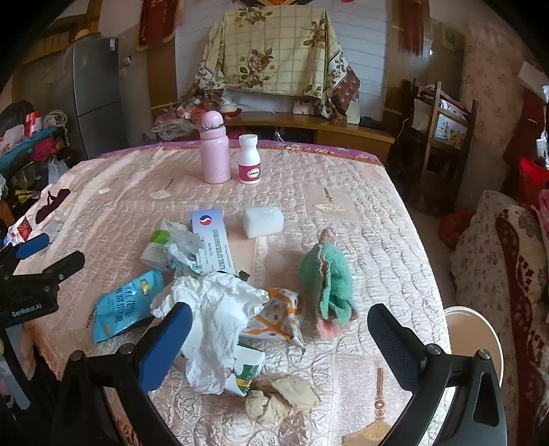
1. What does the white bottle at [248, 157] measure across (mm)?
47 millimeters
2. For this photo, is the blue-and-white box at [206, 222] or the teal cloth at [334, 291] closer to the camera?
the teal cloth
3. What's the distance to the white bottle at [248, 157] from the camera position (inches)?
16.7 inches
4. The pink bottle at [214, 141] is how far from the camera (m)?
0.398 meters
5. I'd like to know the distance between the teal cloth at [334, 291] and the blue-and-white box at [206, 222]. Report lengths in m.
0.194 meters
